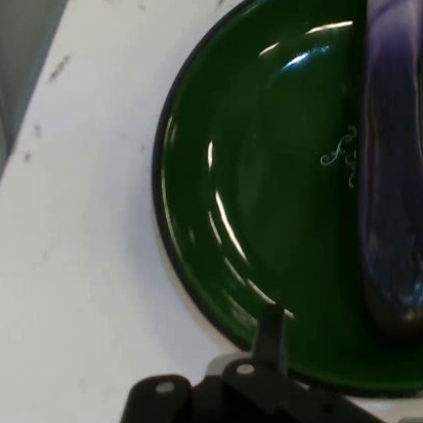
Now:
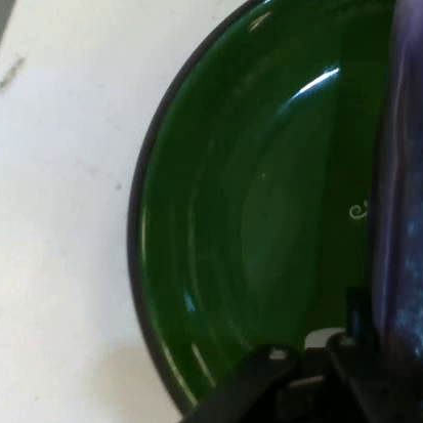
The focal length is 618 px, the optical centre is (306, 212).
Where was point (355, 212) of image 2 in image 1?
[325, 160]
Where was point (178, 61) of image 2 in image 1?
[187, 54]
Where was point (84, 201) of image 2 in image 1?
[117, 160]
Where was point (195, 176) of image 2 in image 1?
[201, 135]
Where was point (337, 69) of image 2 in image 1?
[308, 54]
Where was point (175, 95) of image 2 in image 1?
[185, 73]
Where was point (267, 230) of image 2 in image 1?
[257, 176]
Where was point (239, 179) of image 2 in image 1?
[234, 138]
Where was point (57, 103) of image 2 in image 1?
[95, 89]
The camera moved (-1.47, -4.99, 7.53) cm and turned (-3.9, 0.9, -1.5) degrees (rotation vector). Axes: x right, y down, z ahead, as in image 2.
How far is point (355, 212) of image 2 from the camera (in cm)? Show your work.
In image 1: (325, 160)
Lens distortion: small
Without the rotation = (325, 160) rotated by (3.9, -0.9, 1.5) degrees = (317, 118)
Shift in y = 118 - 212 = -94 px
Pixels from centre = 118 - 212 = -94 px
Depth = (focal length * move down - pixels from centre * move ahead) / shift = (618 * (-4.99) - (-94) * 7.53) / (-94) = (-3083.82 - (-707.82)) / (-94) = -2376 / (-94) = 25.3 cm
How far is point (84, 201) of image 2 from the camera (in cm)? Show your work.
In image 1: (117, 160)
Lens distortion: small
Without the rotation = (117, 160) rotated by (3.9, -0.9, 1.5) degrees = (107, 112)
Shift in y = 112 - 201 = -89 px
Pixels from centre = 112 - 212 = -100 px
Depth = (focal length * move down - pixels from centre * move ahead) / shift = (618 * (-4.99) - (-100) * 7.53) / (-89) = (-3083.82 - (-753)) / (-89) = -2330.82 / (-89) = 26.2 cm
